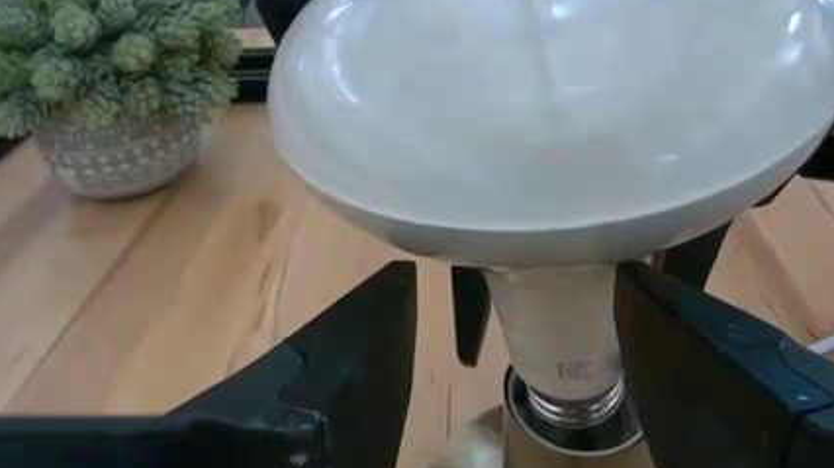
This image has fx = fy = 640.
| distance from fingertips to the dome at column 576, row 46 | 44 mm. |
